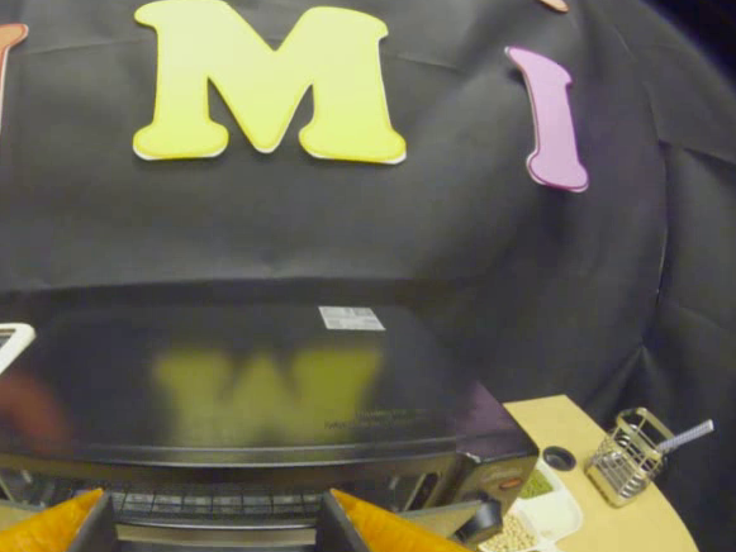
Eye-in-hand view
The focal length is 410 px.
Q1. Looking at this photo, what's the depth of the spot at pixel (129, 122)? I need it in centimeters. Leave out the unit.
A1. 40.8

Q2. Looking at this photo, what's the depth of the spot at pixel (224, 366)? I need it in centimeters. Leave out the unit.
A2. 22.6

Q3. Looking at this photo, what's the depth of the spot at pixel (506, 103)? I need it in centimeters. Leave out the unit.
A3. 57.6

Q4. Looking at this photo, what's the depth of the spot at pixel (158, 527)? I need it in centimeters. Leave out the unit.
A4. 11.1

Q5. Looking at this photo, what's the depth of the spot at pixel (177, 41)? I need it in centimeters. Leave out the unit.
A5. 41.0

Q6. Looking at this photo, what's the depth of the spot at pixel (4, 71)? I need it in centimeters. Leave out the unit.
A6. 31.0

